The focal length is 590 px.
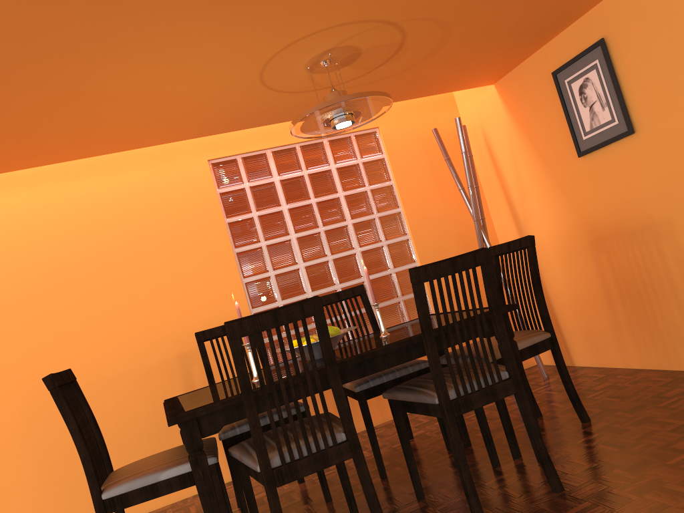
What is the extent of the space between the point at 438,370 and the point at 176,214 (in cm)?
195

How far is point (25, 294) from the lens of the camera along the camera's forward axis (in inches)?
116

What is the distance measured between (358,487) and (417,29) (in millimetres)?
1877

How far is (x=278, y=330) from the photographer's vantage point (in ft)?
5.41

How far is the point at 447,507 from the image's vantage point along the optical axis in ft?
6.50

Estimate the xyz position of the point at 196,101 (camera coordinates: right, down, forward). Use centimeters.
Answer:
(-60, -64, 245)

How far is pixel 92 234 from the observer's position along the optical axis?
3092mm

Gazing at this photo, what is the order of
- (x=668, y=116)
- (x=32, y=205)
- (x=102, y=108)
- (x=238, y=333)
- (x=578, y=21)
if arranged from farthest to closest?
(x=32, y=205), (x=578, y=21), (x=668, y=116), (x=102, y=108), (x=238, y=333)

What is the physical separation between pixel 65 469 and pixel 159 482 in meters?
1.30

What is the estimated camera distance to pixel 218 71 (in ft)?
7.30

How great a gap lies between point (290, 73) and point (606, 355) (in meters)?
2.21

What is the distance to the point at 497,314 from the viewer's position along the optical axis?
6.22ft

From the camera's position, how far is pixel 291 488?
269cm

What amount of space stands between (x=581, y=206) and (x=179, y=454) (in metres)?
2.29

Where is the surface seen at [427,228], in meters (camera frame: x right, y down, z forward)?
(0.53, -0.18, 3.69)

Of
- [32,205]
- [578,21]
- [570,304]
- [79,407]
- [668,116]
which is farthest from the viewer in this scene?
[570,304]

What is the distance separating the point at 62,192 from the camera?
3077 millimetres

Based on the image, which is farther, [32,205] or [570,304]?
[570,304]

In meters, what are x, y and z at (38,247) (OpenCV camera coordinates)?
(-1.54, -0.05, 3.00)

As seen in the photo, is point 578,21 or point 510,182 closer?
point 578,21

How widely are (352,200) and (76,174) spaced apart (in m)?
1.53

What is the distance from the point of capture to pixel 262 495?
2.71 m

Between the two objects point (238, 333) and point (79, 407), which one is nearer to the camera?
point (238, 333)
